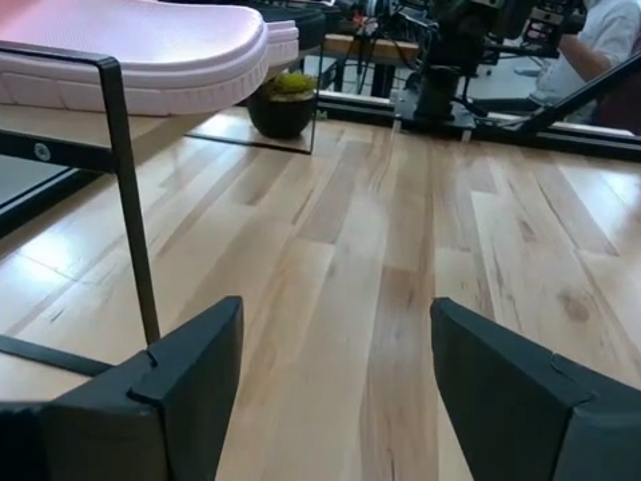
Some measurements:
Of the spot at pixel x=235, y=72 and the spot at pixel x=333, y=183, which has the smaller depth?
the spot at pixel x=235, y=72

Quick one: depth of the spot at pixel x=27, y=209? (Unit: centimeters)
roughly 38.7 cm

in the picture how much farther away the spot at pixel x=233, y=183 is than the spot at pixel x=367, y=270
(Unit: centimeters)
roughly 11.7 cm

The spot at pixel x=27, y=209 from the spot at pixel x=572, y=318, distance? (Unit: centimeters)
roughly 47.6 cm

